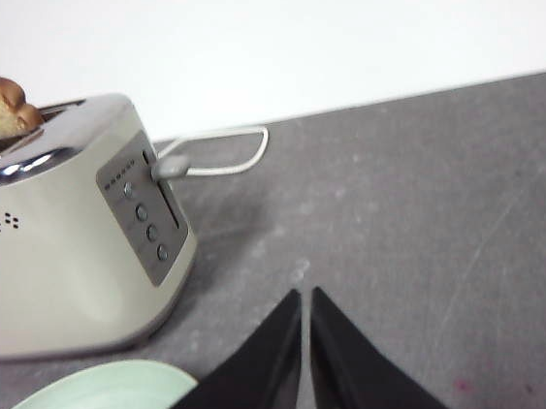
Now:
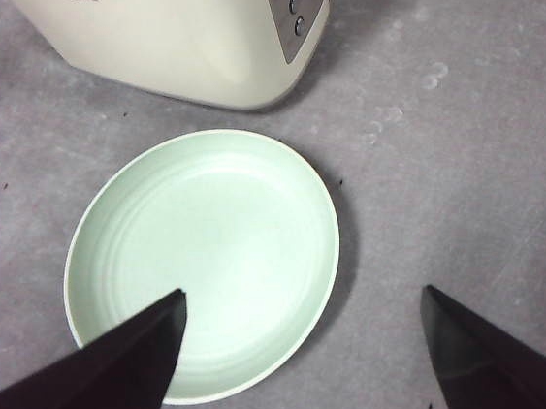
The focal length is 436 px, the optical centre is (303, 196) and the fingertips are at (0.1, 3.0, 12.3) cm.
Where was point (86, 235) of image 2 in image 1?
out of view
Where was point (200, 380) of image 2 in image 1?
out of view
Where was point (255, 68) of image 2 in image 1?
[123, 299]
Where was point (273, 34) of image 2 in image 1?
[132, 259]
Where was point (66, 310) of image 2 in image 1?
out of view
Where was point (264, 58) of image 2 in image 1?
[129, 286]
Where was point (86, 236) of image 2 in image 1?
out of view
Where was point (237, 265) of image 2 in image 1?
out of view
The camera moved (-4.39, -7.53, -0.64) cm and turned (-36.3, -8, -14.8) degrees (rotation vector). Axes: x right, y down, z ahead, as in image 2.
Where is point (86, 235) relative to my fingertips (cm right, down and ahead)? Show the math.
Same point in image 1: out of view, so can't triangulate
Estimated depth ≈ 32.9 cm
Right of the camera ≈ -16.2 cm
Down from the camera ≈ 2.9 cm
From the fingertips = (right, down, depth) − fingertips = (-16.2, 2.9, 32.9) − (0.1, 3.0, 12.3) = (-16.3, -0.1, 20.6) cm
Would closing now pinch that exact spot? no
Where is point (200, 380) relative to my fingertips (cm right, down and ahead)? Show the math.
Same point in image 1: out of view, so can't triangulate
Estimated depth ≈ 28.3 cm
Right of the camera = (x − centre x) × depth ÷ focal length = (200 − 303) × 28.3 ÷ 436 = -6.7 cm
Down from the camera = (y − centre y) × depth ÷ focal length = (380 − 196) × 28.3 ÷ 436 = 11.9 cm
From the fingertips = (right, down, depth) − fingertips = (-6.7, 11.9, 28.3) − (0.1, 3.0, 12.3) = (-6.8, 8.9, 16.0) cm
Would closing now pinch that exact spot? no
